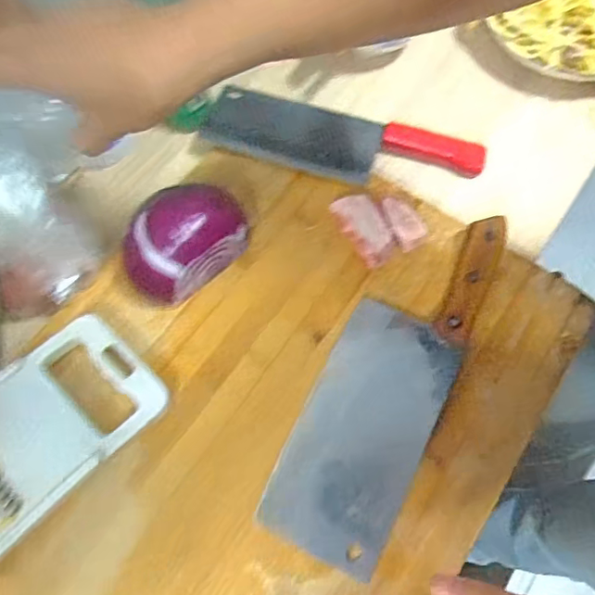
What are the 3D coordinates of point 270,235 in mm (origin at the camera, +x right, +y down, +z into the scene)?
(-24, -54, 477)

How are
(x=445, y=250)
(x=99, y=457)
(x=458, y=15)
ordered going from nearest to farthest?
(x=458, y=15) → (x=99, y=457) → (x=445, y=250)

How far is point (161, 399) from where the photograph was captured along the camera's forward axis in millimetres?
410

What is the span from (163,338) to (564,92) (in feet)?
1.52

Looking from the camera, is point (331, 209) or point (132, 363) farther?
point (331, 209)

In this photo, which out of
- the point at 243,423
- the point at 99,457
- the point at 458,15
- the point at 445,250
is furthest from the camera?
the point at 445,250

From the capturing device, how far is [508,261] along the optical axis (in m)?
0.46

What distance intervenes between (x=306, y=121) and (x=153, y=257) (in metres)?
0.21

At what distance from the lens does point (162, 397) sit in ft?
1.35

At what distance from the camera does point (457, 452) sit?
404 mm

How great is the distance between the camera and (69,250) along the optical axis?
1.255 feet

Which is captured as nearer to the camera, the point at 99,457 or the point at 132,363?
the point at 99,457

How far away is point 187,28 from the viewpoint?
0.25 metres

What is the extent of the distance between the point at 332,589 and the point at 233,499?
0.09 m

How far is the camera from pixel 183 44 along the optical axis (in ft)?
0.83

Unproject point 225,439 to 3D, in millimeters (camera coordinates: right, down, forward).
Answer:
(-54, 107, 410)

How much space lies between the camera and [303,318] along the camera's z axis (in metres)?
0.45

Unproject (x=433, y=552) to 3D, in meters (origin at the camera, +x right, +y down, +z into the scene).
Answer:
(0.095, 0.178, 0.380)

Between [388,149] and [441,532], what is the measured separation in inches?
13.23

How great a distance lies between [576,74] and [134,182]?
0.44m

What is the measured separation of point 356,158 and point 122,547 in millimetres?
378

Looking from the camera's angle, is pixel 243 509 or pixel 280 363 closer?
pixel 243 509

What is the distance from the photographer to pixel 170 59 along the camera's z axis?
0.26 metres
